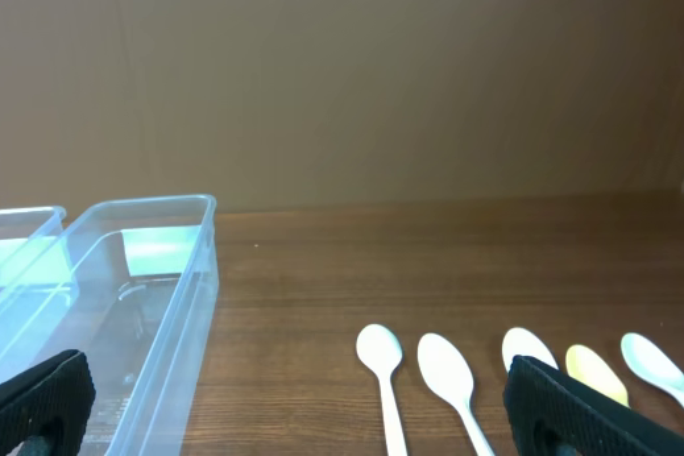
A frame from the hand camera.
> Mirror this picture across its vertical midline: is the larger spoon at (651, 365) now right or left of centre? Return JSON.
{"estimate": "left"}
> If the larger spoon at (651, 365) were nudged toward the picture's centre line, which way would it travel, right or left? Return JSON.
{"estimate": "left"}
